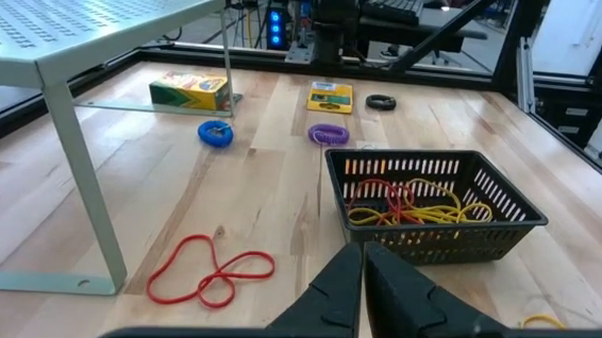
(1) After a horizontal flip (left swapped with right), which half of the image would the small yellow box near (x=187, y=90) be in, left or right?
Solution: Right.
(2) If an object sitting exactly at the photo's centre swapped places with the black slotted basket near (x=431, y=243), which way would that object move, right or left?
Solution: Right.
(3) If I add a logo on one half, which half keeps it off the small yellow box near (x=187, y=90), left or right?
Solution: Right.
